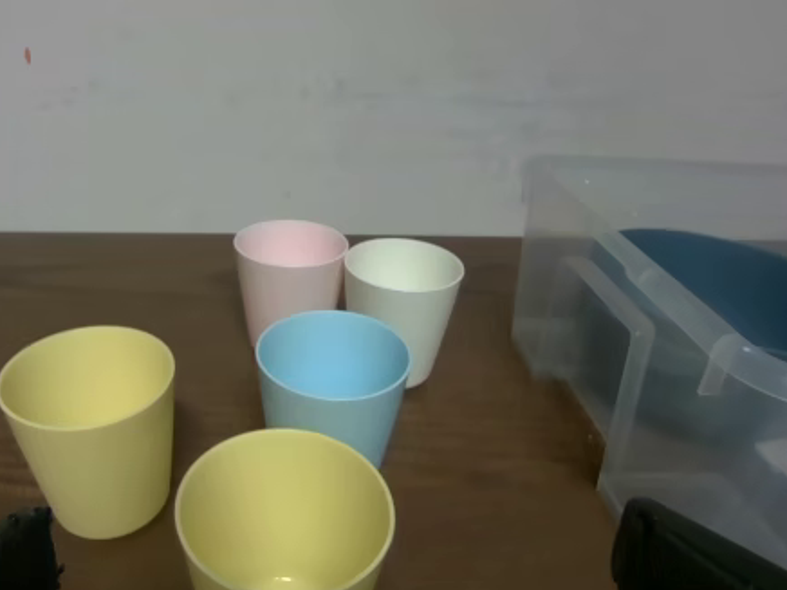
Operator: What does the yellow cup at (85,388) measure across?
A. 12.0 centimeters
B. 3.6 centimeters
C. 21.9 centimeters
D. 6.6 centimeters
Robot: D. 6.6 centimeters
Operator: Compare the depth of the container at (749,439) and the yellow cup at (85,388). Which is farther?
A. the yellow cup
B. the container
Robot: A. the yellow cup
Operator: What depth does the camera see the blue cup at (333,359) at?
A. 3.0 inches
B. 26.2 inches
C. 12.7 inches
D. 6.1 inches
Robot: C. 12.7 inches
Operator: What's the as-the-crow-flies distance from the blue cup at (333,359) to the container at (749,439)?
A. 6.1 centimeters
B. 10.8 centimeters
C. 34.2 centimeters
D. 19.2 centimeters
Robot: D. 19.2 centimeters
